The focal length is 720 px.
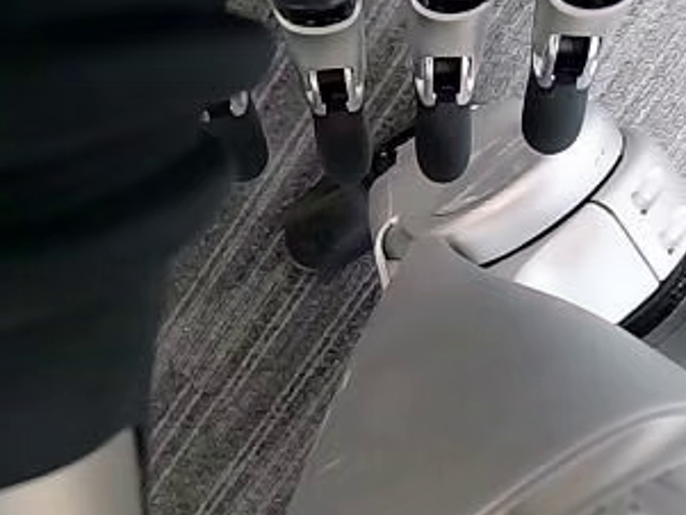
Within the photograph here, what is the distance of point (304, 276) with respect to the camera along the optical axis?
592 millimetres

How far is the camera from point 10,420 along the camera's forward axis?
0.064 metres

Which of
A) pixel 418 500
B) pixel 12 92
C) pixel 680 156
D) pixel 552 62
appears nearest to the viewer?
pixel 12 92

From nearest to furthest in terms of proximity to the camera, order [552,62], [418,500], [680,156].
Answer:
[418,500] < [552,62] < [680,156]

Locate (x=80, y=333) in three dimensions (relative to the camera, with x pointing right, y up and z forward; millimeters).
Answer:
(-23, -7, 64)

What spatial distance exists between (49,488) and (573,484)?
0.209 feet

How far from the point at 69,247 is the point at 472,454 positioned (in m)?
0.080

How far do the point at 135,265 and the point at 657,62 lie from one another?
0.557m

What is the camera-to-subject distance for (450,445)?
4.91 inches

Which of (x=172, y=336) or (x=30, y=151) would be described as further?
(x=172, y=336)

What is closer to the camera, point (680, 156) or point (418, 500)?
point (418, 500)

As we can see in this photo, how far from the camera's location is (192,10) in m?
0.063

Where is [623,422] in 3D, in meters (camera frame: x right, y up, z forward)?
(0.040, -0.024, 0.100)

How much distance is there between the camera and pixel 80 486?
74 mm

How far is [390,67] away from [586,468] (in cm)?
48.5

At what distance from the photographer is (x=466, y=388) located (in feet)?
0.461

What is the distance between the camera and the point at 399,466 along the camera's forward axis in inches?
5.05

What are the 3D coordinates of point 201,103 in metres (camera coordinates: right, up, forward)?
(-0.013, 0.015, 0.069)

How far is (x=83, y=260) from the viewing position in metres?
0.061

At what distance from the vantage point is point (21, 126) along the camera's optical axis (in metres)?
0.054

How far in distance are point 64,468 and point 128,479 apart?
16 millimetres

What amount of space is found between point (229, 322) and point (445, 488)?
1.653 ft
